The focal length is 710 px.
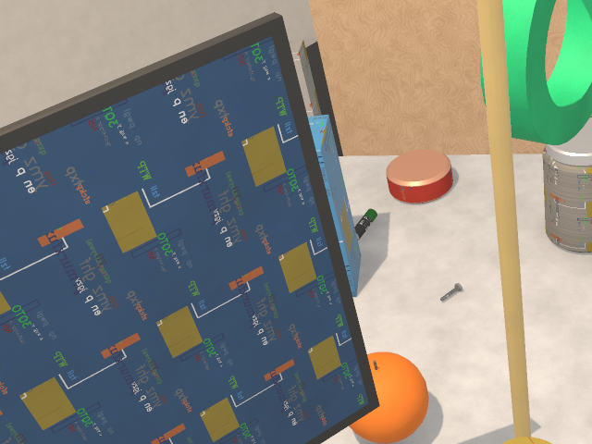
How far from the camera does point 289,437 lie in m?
0.53

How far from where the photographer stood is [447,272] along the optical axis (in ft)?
2.65

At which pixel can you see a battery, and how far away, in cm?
(365, 222), 89.8 cm

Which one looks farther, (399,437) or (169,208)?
(399,437)

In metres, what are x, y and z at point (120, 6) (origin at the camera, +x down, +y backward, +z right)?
(-0.956, -3.165, -0.779)

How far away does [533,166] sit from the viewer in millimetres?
933

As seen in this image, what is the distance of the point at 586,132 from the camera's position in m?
0.74

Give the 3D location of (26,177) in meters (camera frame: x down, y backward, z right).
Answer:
(-0.022, -0.352, -0.133)

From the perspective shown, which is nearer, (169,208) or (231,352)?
(169,208)

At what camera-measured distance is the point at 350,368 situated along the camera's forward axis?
52.9 centimetres

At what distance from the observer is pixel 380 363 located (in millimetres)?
624

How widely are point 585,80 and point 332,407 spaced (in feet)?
0.96

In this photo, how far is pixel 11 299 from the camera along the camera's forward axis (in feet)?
1.23

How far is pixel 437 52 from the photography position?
3.993 feet

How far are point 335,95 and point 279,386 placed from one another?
36.02 inches

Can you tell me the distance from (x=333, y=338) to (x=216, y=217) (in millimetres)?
144

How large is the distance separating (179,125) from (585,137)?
0.50 meters
